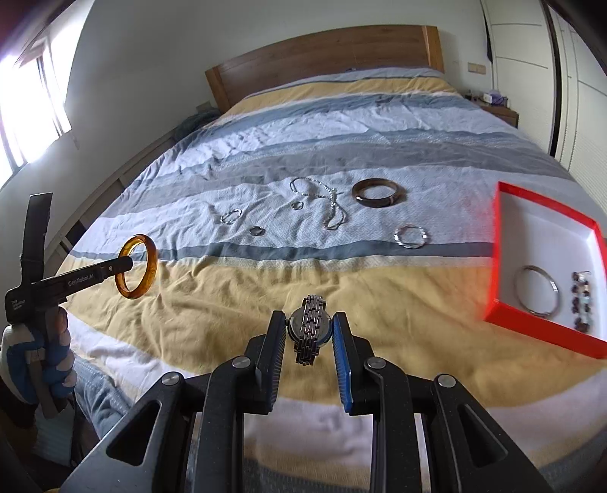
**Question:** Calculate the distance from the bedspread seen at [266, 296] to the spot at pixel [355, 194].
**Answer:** 202 mm

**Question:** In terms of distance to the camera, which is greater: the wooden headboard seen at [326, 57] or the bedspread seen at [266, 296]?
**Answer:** the wooden headboard

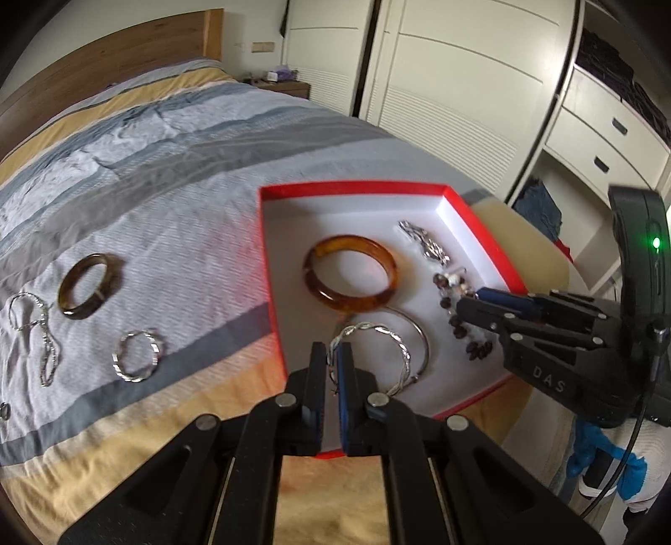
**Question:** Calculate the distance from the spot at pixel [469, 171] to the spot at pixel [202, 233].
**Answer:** 1071 mm

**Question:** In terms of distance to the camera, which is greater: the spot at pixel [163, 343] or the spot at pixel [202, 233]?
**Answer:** the spot at pixel [202, 233]

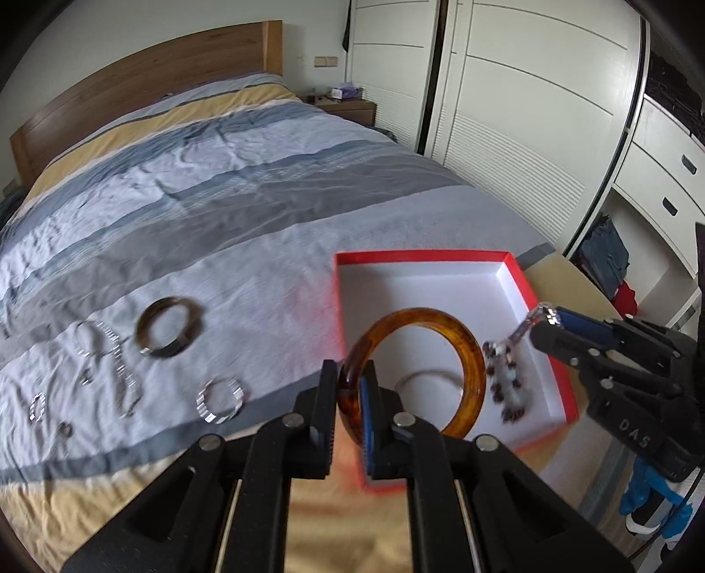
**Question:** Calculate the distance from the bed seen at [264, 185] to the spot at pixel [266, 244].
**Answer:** 165 mm

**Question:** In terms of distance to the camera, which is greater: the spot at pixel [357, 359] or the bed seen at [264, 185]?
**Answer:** the bed seen at [264, 185]

